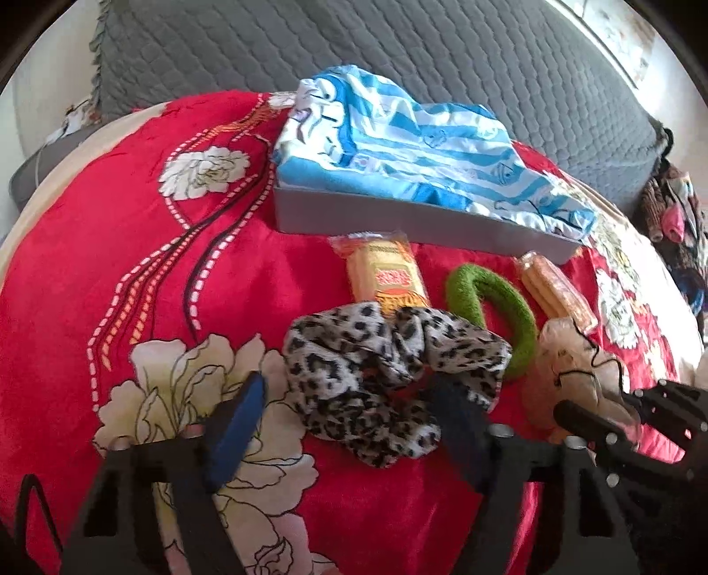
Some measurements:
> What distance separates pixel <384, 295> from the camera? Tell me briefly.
Pixel <384, 295> has a depth from the camera of 14.5 centimeters.
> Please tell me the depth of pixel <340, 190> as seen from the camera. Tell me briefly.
Measured from the camera, pixel <340, 190> is 17.2 centimeters away.
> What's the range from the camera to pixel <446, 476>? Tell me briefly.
The estimated depth of pixel <446, 476> from the camera is 10.9 centimeters.
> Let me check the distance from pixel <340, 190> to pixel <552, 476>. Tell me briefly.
The 3D distance between pixel <340, 190> and pixel <552, 476> comes to 18.9 centimeters.
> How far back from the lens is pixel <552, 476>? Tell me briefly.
The camera is separated from pixel <552, 476> by 5.7 centimeters.
